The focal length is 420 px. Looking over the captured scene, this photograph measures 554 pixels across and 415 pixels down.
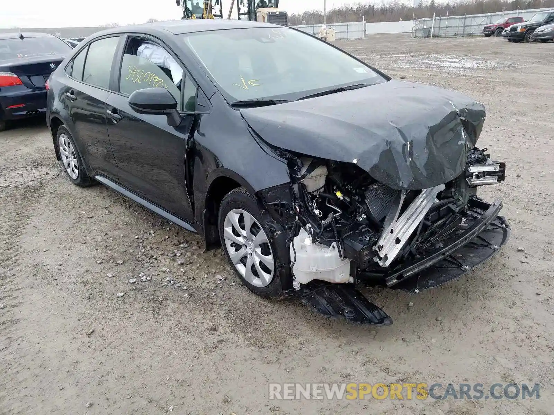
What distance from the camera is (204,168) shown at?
3.02 meters

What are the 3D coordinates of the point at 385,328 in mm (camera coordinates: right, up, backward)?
(713, -790, -2738)

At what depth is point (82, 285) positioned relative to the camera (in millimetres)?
3350

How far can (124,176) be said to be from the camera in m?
4.11

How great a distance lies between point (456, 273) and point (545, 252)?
120cm

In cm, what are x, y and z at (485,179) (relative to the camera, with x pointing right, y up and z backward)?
(147, 20, -294)

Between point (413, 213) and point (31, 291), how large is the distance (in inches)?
115

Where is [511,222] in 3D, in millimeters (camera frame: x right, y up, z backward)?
(2166, -136, -3869)

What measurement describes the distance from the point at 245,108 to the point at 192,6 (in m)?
19.8

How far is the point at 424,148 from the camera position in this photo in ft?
8.07

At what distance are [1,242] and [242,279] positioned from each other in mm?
2604

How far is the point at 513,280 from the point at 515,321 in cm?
48

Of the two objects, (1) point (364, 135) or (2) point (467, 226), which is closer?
(1) point (364, 135)

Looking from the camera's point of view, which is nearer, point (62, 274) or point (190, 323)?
point (190, 323)

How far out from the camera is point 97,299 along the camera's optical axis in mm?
3168

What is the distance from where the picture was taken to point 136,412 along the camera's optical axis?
2229mm

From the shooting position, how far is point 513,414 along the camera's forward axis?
208cm

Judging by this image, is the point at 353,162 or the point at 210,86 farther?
the point at 210,86

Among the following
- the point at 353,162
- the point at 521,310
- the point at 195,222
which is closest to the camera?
the point at 353,162

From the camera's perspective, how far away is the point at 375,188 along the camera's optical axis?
264 centimetres

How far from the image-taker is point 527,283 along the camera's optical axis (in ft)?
9.97

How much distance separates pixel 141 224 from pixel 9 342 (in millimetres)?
1747

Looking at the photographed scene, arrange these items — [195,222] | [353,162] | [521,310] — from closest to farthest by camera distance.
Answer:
[353,162] → [521,310] → [195,222]
